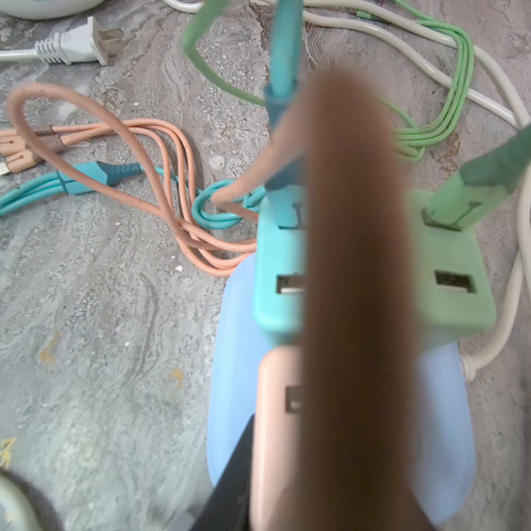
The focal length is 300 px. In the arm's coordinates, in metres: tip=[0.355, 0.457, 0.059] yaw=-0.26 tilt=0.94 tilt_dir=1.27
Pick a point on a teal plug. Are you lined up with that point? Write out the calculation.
Teal plug: at (102, 172)
Spot straight below the gripper: (293, 426)
Offset right in the image ~ -0.107 m
Offset up in the image ~ 0.118 m
Image right, in the arm's axes = (cos(yaw), sin(yaw)) = (cos(-0.26), sin(-0.26)) = (0.966, -0.257)
Image up, in the arm's axes = (-sin(yaw), cos(yaw)) = (0.257, 0.966)
Move = offset right * image right + offset up * image up = -0.107 * (0.966, -0.257) + 0.118 * (0.257, 0.966) = (-0.073, 0.141) m
New position = tip + move = (0.355, 0.457) + (-0.073, 0.141) = (0.282, 0.598) m
Length of the move = sqrt((-0.073)**2 + 0.141**2) = 0.159 m
Lined up (within 0.02 m)? 0.159 >= 0.02, so no
